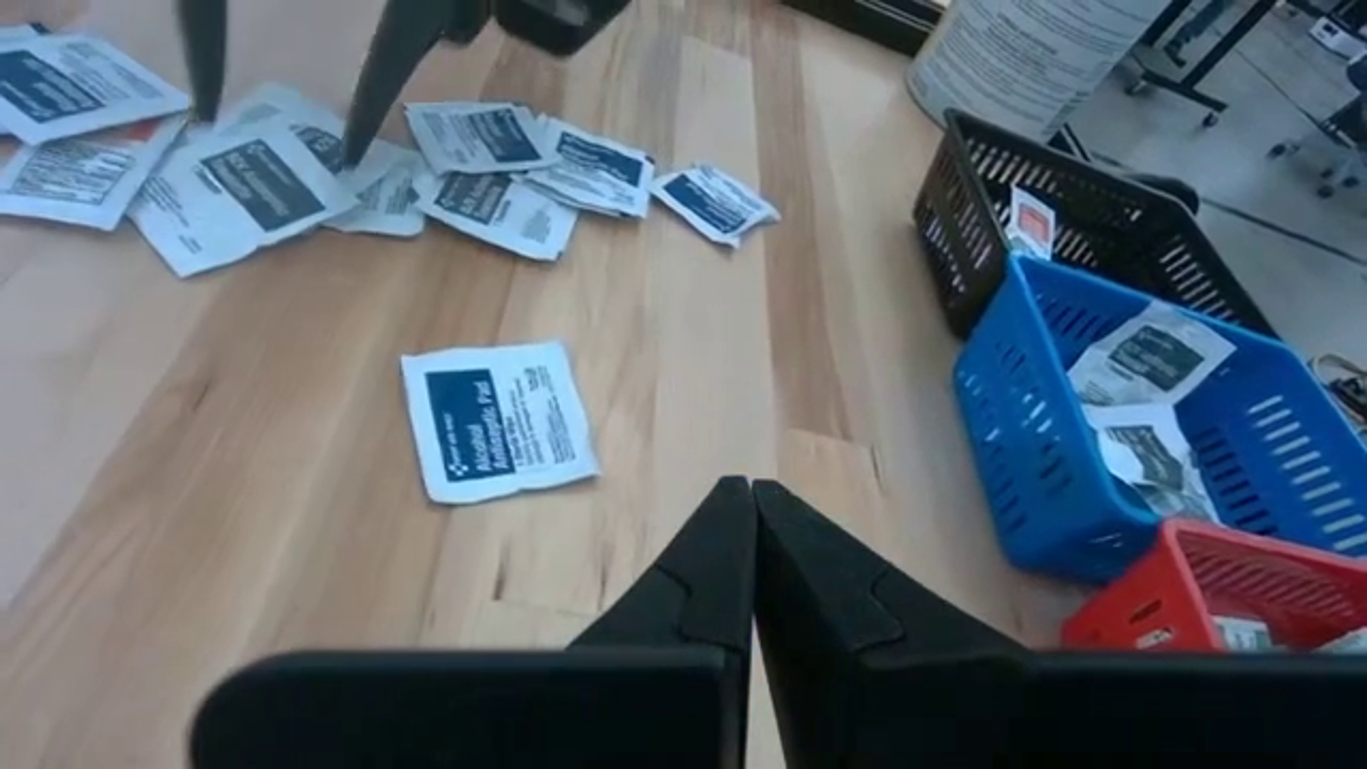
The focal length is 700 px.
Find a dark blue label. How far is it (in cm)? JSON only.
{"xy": [473, 438], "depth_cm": 19.7}
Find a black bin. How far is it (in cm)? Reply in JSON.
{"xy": [1133, 236], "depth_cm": 37.7}
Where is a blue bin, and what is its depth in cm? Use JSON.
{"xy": [1278, 449], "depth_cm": 28.5}
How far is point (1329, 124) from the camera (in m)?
4.172
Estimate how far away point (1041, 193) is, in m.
0.360
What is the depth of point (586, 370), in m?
0.227
